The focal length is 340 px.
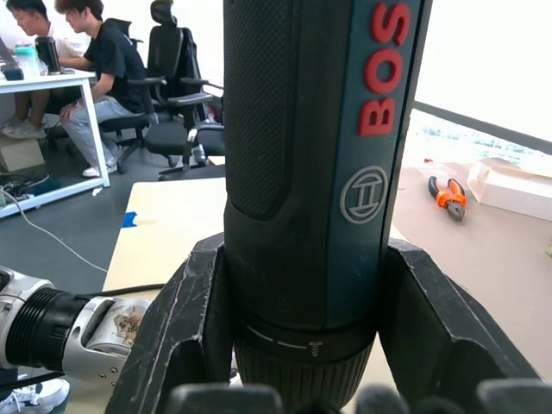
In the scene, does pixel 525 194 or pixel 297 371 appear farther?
pixel 525 194

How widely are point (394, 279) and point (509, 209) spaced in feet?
1.965

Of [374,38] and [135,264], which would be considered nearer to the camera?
[374,38]

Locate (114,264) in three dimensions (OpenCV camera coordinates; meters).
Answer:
(-0.197, 0.070, 0.406)

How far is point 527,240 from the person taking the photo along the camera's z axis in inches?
18.94

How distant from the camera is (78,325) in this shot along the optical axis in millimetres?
242

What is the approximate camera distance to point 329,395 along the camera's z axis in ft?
0.265

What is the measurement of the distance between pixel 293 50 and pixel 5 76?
2163 mm

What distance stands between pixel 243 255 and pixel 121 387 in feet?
0.101

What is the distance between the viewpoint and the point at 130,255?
42.2cm

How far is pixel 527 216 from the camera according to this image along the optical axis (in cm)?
54.2

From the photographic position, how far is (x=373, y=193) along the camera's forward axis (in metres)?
0.062

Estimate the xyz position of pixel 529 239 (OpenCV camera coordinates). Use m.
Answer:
(0.363, 0.048, 0.484)

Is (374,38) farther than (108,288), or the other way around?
(108,288)

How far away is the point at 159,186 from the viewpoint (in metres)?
0.597

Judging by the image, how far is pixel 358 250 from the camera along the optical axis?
0.215ft

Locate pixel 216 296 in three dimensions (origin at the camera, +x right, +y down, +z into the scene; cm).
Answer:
(-1.2, 1.8, 6.6)

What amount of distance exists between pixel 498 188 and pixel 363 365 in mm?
585

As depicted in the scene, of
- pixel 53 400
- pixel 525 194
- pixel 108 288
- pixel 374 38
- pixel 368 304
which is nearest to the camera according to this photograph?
pixel 374 38

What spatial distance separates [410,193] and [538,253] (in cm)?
20.6

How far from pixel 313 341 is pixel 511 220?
0.583 meters

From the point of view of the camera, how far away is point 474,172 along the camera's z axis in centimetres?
59.6

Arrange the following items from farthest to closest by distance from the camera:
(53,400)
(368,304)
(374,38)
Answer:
1. (53,400)
2. (368,304)
3. (374,38)
